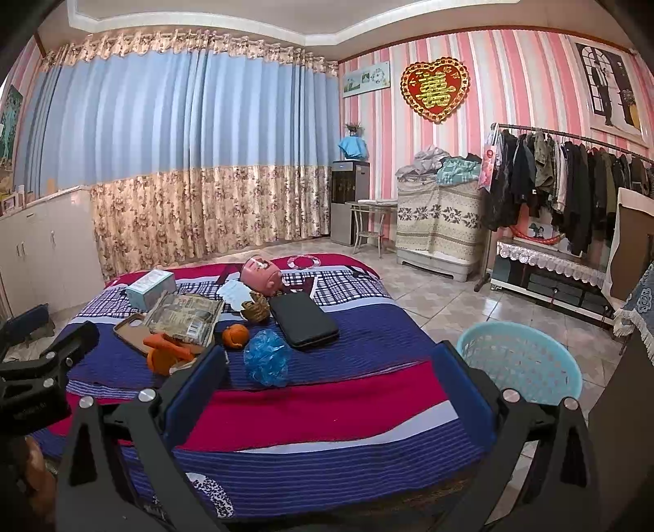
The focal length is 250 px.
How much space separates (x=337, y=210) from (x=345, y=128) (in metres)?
1.140

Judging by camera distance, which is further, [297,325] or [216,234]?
[216,234]

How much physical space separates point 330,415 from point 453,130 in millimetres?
2655

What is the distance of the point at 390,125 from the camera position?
8.288ft

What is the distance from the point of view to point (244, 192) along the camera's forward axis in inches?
100.30

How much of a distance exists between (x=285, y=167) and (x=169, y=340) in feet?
9.100

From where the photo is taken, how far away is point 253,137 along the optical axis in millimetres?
2396

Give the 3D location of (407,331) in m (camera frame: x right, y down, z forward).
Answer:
(0.133, 0.105, 0.401)

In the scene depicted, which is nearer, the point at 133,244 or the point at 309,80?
the point at 133,244

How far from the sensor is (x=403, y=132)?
2437 millimetres

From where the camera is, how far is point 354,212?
287.6 cm

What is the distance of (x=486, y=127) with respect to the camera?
5.716ft

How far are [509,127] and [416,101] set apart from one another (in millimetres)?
1151

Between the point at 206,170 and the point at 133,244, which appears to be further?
the point at 206,170

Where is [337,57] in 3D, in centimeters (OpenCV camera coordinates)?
(12.6, -293.1, 259.0)

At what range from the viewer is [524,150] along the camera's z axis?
1247 mm

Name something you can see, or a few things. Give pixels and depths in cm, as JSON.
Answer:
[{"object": "basket", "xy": [527, 364], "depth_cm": 36.4}, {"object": "blue plastic bag", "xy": [265, 358], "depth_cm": 27.0}]

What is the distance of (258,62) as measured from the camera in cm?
207.7
